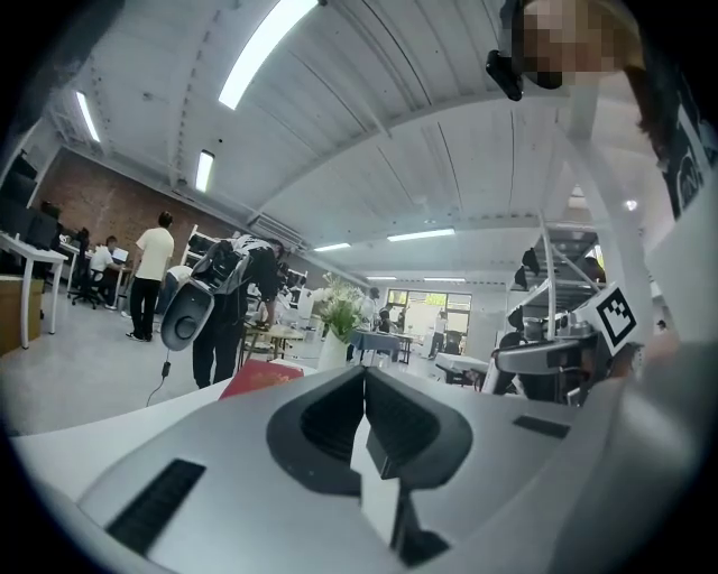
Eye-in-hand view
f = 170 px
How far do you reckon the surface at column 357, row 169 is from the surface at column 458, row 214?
Looks like 178 cm.

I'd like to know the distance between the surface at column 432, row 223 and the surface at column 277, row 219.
The distance is about 346 cm.

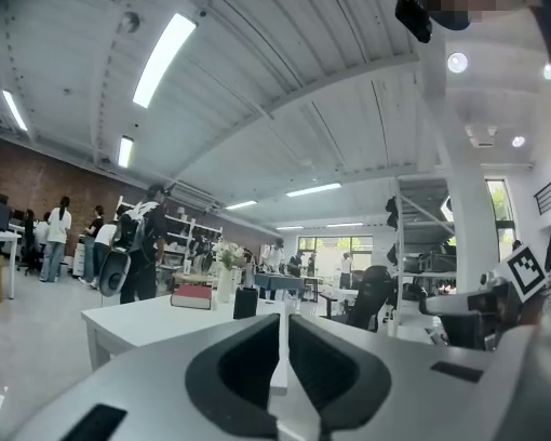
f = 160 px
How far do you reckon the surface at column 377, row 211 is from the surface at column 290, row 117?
Looks like 386 cm.

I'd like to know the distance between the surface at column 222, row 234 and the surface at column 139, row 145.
The distance is about 326 cm.

